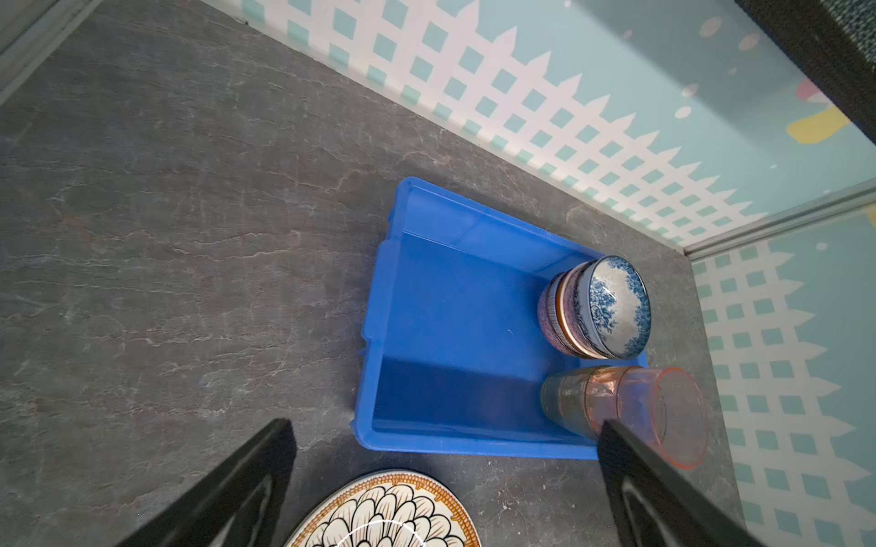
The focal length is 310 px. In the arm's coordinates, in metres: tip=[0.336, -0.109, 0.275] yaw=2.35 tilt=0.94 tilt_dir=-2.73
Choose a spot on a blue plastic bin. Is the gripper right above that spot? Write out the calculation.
Blue plastic bin: at (460, 358)
Where the gripper would land: (325, 412)
Error right in the image ≈ 0.155 m
Error up in the image ≈ 0.058 m
Image right, in the arm's axes = (cos(yaw), sin(yaw)) = (cos(2.35), sin(2.35)) = (-0.703, 0.711)
Image up, in the arm's axes = (-sin(yaw), cos(yaw)) = (-0.711, -0.703)
Move = error right · image right + error up · image up = 0.155 · (-0.703, 0.711) + 0.058 · (-0.711, -0.703) = (-0.150, 0.069) m
Target = tip + move = (0.336, -0.109) + (-0.150, 0.069) = (0.186, -0.040) m
Distance to move = √((-0.150)² + 0.069²) = 0.165 m
Lined up (within 0.02 m)? 0.165 ≥ 0.02, so no
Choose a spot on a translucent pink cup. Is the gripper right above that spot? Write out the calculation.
Translucent pink cup: at (655, 401)
Where the gripper would land: (325, 412)
Error right in the image ≈ 0.283 m
Error up in the image ≈ 0.009 m
Image right, in the arm's axes = (cos(yaw), sin(yaw)) = (cos(2.35), sin(2.35)) = (-0.703, 0.711)
Image up, in the arm's axes = (-sin(yaw), cos(yaw)) = (-0.711, -0.703)
Move = error right · image right + error up · image up = 0.283 · (-0.703, 0.711) + 0.009 · (-0.711, -0.703) = (-0.205, 0.195) m
Target = tip + move = (0.336, -0.109) + (-0.205, 0.195) = (0.131, 0.086) m
Distance to move = √((-0.205)² + 0.195²) = 0.283 m
Lined up (within 0.02 m)? 0.283 ≥ 0.02, so no
